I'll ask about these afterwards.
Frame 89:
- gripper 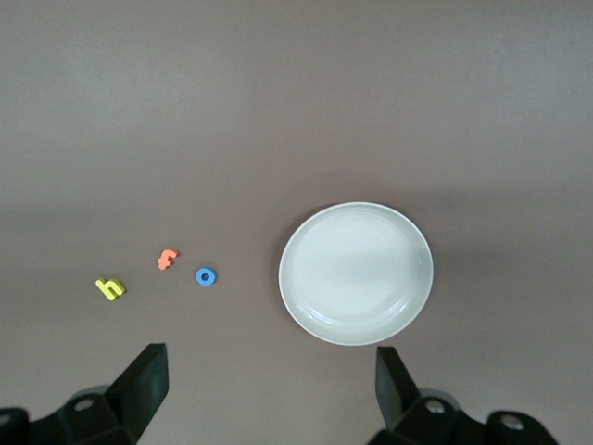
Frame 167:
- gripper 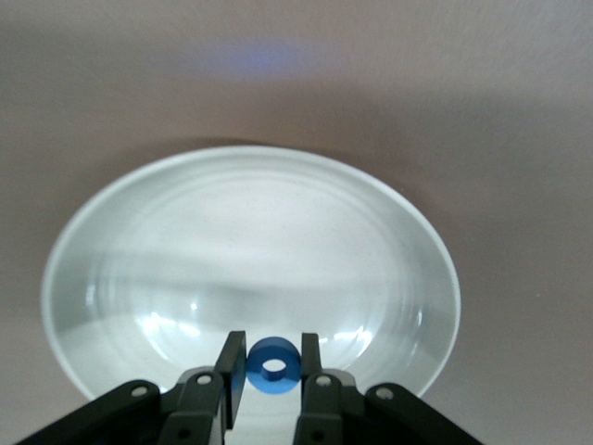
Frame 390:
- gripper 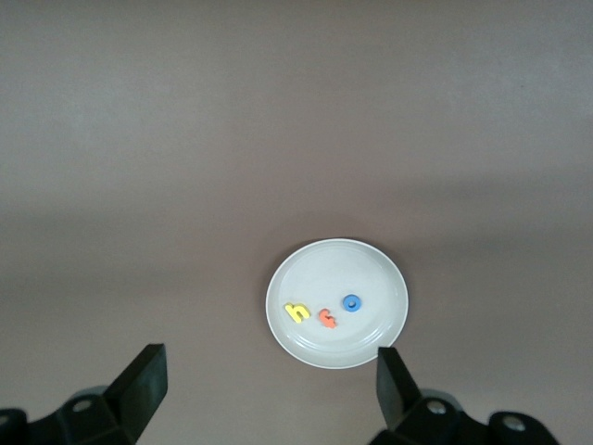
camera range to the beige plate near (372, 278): 50.7 cm
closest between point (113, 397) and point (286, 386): point (113, 397)
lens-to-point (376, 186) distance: 48.1 cm
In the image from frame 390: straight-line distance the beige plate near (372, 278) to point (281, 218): 15.4 cm
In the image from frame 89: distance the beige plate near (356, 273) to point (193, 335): 24.7 cm
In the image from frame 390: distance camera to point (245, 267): 51.1 cm
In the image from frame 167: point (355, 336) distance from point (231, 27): 16.8 cm
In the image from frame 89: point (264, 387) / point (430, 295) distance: 27.5 cm
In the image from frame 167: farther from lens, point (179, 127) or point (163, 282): point (163, 282)
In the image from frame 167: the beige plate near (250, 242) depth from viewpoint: 17.6 cm
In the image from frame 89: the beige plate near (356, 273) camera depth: 47.9 cm
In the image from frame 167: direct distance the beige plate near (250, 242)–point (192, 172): 4.6 cm
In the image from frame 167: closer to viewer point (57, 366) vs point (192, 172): point (192, 172)
